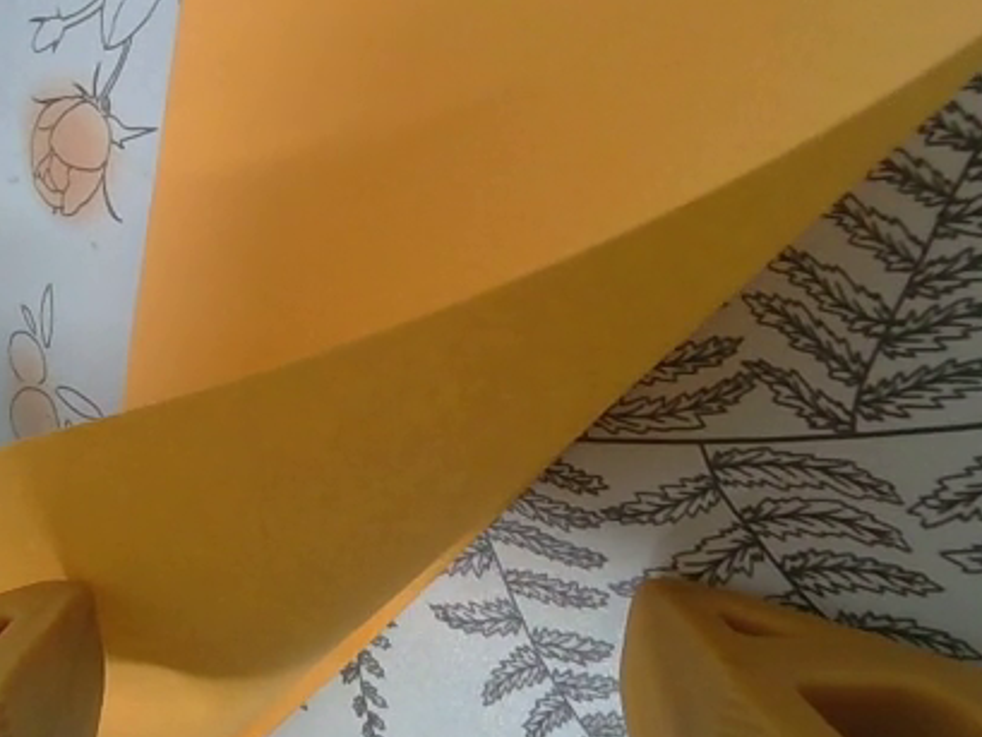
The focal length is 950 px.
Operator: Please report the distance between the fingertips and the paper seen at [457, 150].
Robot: 48 millimeters
